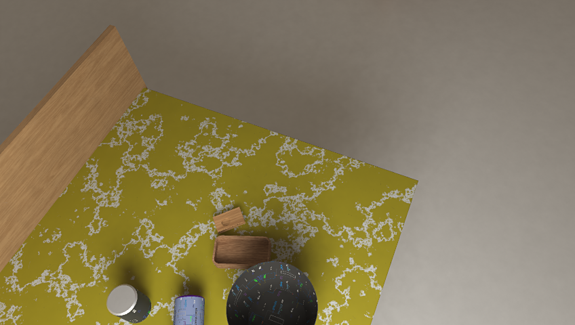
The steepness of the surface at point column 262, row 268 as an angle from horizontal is 84°.
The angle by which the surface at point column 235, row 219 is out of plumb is 90°.
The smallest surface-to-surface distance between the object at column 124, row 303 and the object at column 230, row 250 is 0.187 m.
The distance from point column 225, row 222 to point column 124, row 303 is 0.335 m.
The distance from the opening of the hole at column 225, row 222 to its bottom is 0.006 m.
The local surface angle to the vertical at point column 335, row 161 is 90°.
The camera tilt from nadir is 31°.
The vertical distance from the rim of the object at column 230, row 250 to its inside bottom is 0.023 m.
